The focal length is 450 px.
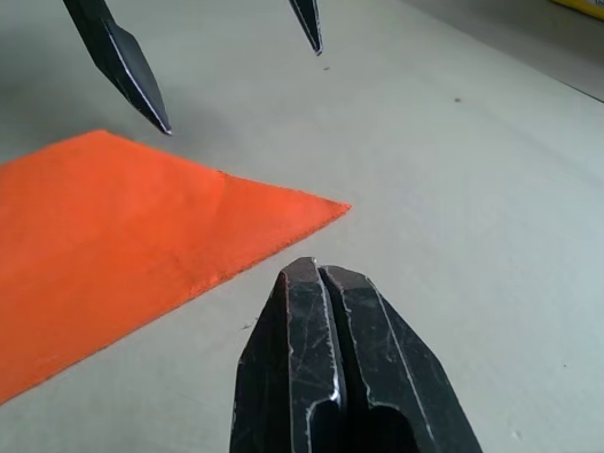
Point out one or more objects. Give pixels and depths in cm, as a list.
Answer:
- paper (95, 237): 17.6 cm

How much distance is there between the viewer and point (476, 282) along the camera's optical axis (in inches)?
6.69

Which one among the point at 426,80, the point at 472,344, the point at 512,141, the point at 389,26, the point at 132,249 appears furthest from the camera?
the point at 389,26

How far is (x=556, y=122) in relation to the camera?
0.771 feet

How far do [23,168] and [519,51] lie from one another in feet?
0.93

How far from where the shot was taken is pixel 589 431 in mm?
137

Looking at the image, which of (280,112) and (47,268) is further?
(280,112)

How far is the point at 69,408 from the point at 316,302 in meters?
0.11

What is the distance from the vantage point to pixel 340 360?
2.62 inches

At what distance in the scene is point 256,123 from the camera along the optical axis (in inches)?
8.94

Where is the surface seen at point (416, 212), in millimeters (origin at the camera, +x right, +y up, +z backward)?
(48, 6, -192)

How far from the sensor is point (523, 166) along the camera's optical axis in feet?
0.70

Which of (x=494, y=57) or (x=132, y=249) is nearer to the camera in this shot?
(x=132, y=249)

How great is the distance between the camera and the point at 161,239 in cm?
17.9

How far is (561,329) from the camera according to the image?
0.16m

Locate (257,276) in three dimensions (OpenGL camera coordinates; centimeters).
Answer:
(-1.7, -1.9, -17.2)

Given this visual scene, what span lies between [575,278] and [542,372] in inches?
1.79
